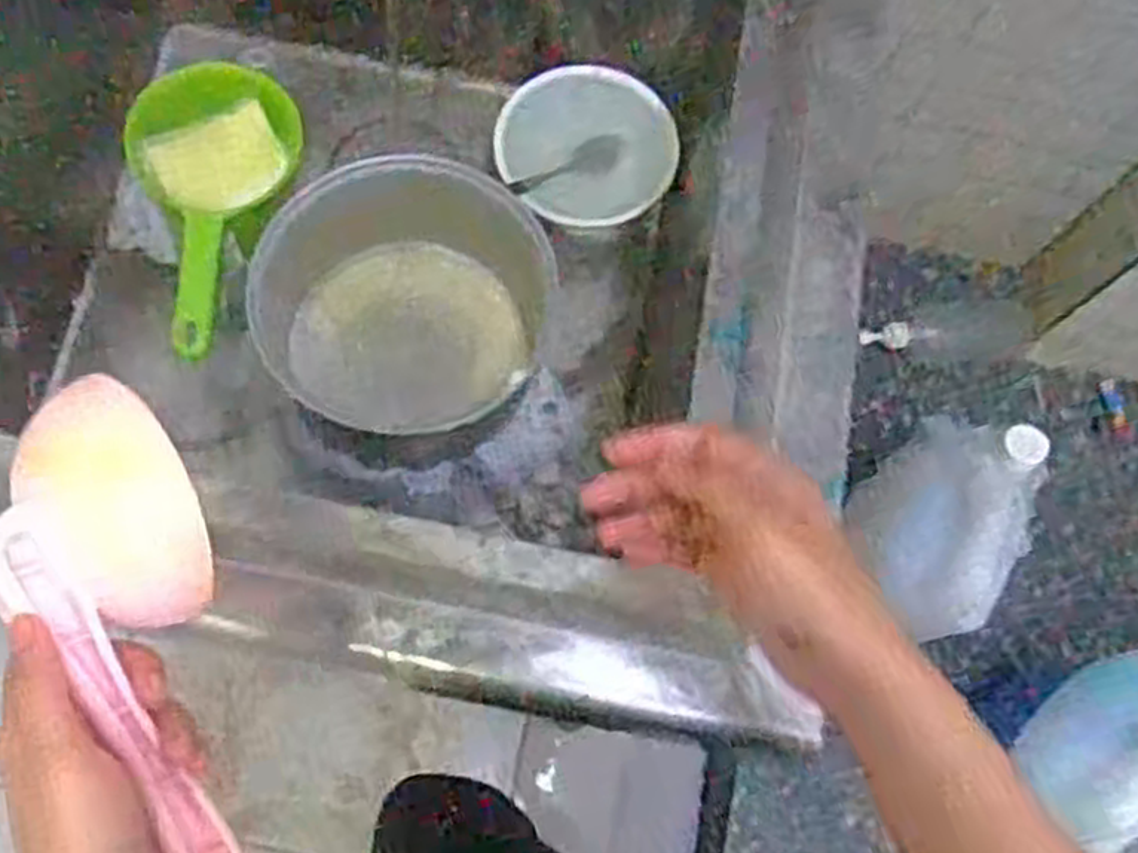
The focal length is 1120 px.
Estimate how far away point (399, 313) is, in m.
0.843
